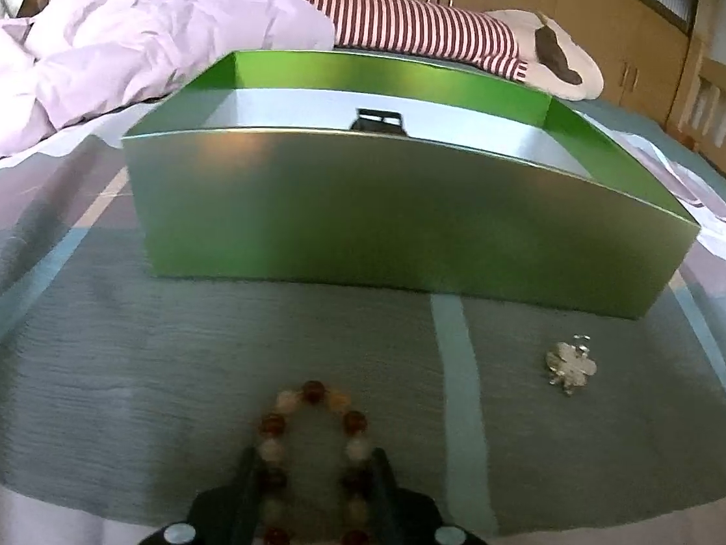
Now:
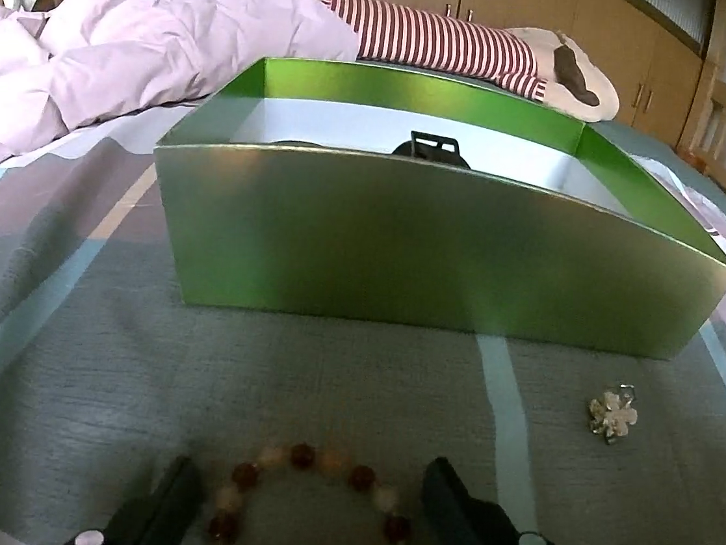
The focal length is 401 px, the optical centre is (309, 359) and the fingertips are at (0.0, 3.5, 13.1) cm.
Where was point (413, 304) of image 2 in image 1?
[370, 267]
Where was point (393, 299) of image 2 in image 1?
[351, 263]
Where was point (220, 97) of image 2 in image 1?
[188, 89]
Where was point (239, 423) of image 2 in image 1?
[202, 380]
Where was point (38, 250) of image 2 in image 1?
[28, 239]
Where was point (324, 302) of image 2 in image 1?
[283, 268]
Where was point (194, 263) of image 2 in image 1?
[161, 239]
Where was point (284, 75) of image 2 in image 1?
[253, 65]
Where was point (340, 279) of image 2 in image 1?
[295, 245]
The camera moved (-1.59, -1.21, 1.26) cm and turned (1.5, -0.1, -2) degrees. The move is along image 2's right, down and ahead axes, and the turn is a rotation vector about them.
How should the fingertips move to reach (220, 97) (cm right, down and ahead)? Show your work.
In image 1: (188, 89)
Lens distortion: too large to triangulate
Estimated depth ≈ 15.9 cm
Right of the camera ≈ -4.3 cm
Down from the camera ≈ -12.6 cm
From the fingertips = (right, down, depth) − fingertips = (-4.3, -12.6, 15.9) − (0.0, 3.5, 13.1) = (-4.3, -16.1, 2.8) cm
Would the fingertips close on that exact spot? no
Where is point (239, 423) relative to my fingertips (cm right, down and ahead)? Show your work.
In image 1: (202, 380)
Lens distortion: small
Corrected for the turn = (202, 380) rotated by (-1.5, 0.1, 2) degrees = (202, 387)
Parallax in x = 202 − 239 = -37 px
Pixels from centre = 202 − 309 = -107 px
Depth = (focal length × move right − pixels from centre × move ahead) / parallax = (401 × (-1.59) − (-107) × 1.26) / (-37) = (-637.59 − (-134.82)) / (-37) = -502.77 / (-37) = 13.6 cm
Right of the camera = (x − centre x) × depth / focal length = (239 − 309) × 13.6 / 401 = -2.4 cm
Down from the camera = (y − centre y) × depth / focal length = (423 − 359) × 13.6 / 401 = 2.2 cm
From the fingertips = (right, down, depth) − fingertips = (-2.4, 2.2, 13.6) − (0.0, 3.5, 13.1) = (-2.4, -1.3, 0.5) cm
Would the fingertips close on that exact spot? maybe
